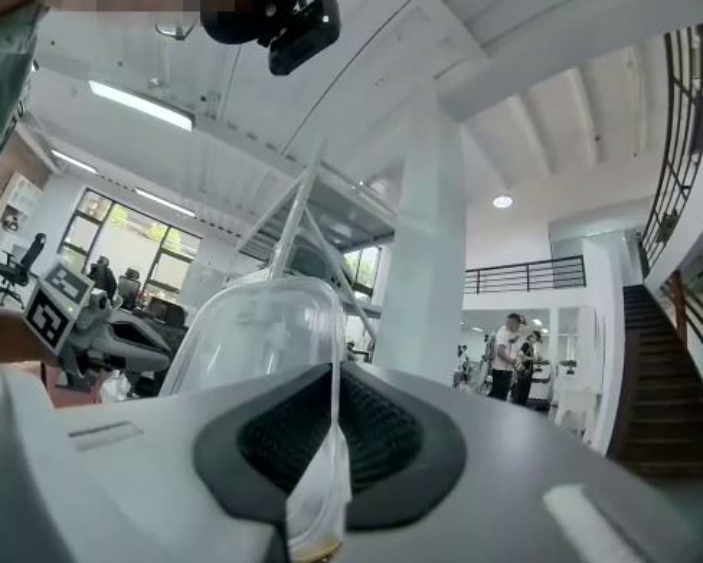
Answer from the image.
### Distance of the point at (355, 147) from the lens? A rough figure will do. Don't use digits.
One hundred seventy-nine centimetres

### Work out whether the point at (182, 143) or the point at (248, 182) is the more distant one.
The point at (248, 182)

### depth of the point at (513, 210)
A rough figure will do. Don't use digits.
Five hundred thirty-one centimetres

